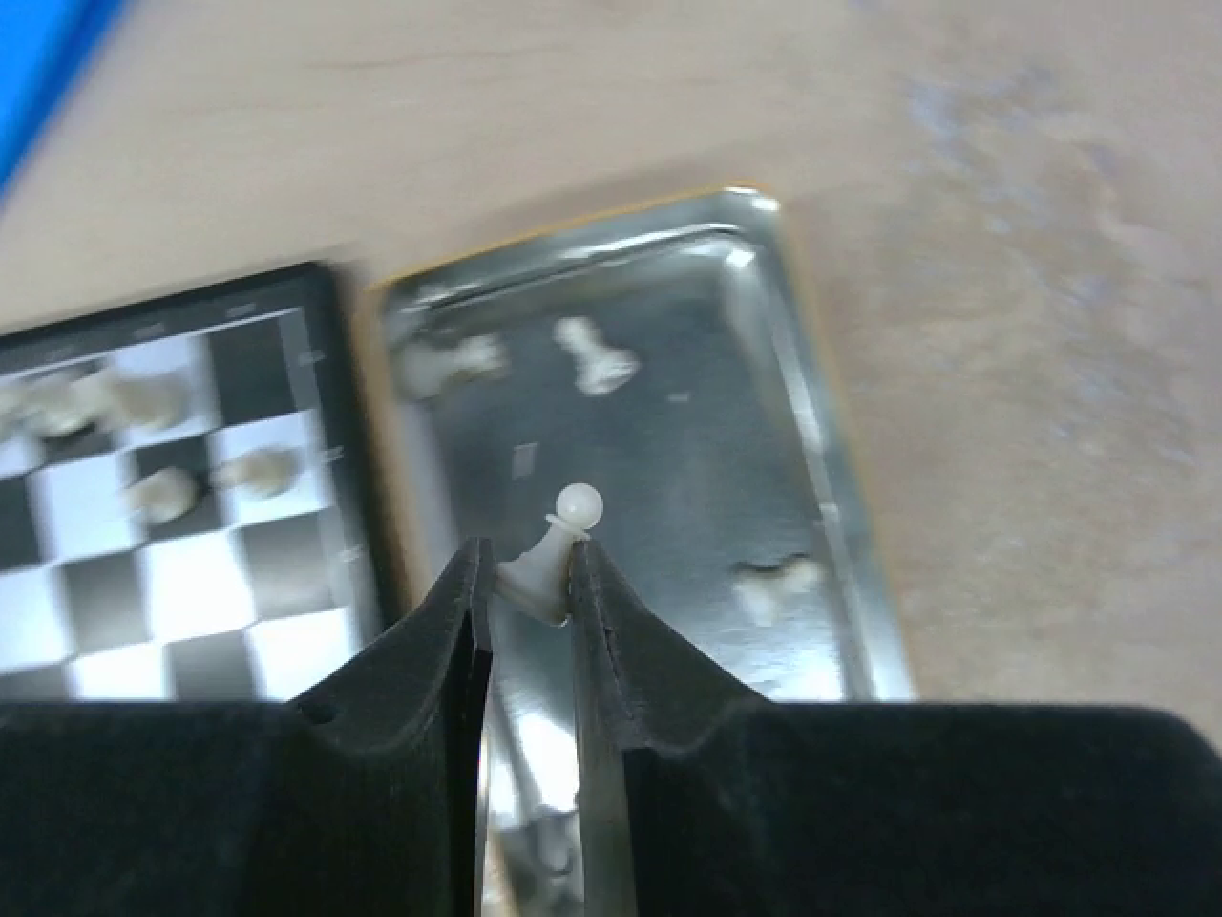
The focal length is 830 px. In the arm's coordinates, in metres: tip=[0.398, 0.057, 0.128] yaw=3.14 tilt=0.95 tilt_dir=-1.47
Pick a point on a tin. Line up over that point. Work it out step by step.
Tin: at (690, 480)
Where the gripper would land: (533, 556)
Error right in the picture ≈ 0.033 m
Error up in the picture ≈ 0.017 m
Picture right, in the arm's axes = (cos(yaw), sin(yaw)) = (cos(3.14), sin(3.14)) = (-1.000, 0.002)
Picture up, in the arm's axes = (-sin(yaw), cos(yaw)) = (-0.002, -1.000)
Move = error right × picture right + error up × picture up = 0.033 × (-1.000, 0.002) + 0.017 × (-0.002, -1.000) = (-0.033, -0.017) m
New position = tip + move = (0.398, 0.057) + (-0.033, -0.017) = (0.365, 0.040) m
Length of the move = √((-0.033)² + (-0.017)²) = 0.037 m
Lined up before the move (within 0.02 m)? 0.037 ≥ 0.02, so no
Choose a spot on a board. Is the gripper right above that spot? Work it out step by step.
Board: at (100, 554)
Where the gripper would land: (533, 556)
Error right in the picture ≈ -0.156 m
Error up in the picture ≈ -0.007 m
Picture right, in the arm's axes = (cos(yaw), sin(yaw)) = (cos(3.14), sin(3.14)) = (-1.000, 0.002)
Picture up, in the arm's axes = (-sin(yaw), cos(yaw)) = (-0.002, -1.000)
Move = error right × picture right + error up × picture up = -0.156 × (-1.000, 0.002) + (-0.007) × (-0.002, -1.000) = (0.156, 0.007) m
New position = tip + move = (0.398, 0.057) + (0.156, 0.007) = (0.554, 0.064) m
Length of the move = √(0.156² + 0.007²) = 0.156 m
Lined up (within 0.02 m)? 0.156 ≥ 0.02, so no
